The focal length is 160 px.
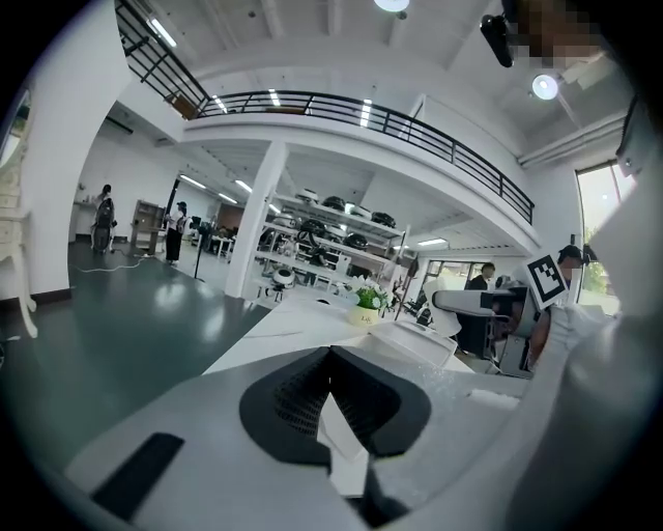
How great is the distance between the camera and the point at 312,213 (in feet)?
8.025

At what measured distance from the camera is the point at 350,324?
0.585 metres

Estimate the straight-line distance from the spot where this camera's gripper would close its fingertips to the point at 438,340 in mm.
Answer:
440

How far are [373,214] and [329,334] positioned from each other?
6.664 ft

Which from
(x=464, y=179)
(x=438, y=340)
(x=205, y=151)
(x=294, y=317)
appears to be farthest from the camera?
(x=205, y=151)

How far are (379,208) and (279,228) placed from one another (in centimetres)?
252.0

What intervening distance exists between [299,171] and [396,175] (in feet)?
7.066

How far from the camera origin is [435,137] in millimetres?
1928

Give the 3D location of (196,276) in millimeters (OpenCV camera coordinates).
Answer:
(-2674, 187, 2549)

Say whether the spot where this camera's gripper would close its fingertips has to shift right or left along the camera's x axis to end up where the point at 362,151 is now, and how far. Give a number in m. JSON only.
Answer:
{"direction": "right", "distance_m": 0.409}

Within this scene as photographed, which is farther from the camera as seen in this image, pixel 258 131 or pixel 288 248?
pixel 288 248

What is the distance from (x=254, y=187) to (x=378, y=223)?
178.8 cm

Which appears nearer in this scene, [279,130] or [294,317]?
[294,317]

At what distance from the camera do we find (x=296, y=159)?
263.9cm

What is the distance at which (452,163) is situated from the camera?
6.319ft

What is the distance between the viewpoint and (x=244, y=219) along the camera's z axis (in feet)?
6.276

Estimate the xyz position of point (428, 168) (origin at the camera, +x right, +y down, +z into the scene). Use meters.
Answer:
(1.365, -1.381, 1.771)

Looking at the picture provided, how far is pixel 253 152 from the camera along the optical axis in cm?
260.4

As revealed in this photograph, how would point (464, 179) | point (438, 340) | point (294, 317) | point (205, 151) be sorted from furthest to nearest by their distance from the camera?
point (205, 151) > point (464, 179) > point (294, 317) > point (438, 340)

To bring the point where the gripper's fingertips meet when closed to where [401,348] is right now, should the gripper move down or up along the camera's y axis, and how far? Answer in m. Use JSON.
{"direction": "down", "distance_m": 0.124}

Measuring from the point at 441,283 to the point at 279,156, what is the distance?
243.4 centimetres

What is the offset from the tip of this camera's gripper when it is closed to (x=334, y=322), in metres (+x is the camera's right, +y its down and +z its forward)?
(0.004, 0.153, 0.458)

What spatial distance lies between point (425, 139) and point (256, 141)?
2.731 meters

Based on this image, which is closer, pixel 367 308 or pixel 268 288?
pixel 367 308

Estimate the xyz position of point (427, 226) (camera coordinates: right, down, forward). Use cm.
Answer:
(240.8, -101.0, 348.5)

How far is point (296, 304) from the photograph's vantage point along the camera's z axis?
2.123 feet

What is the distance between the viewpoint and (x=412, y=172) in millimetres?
1790
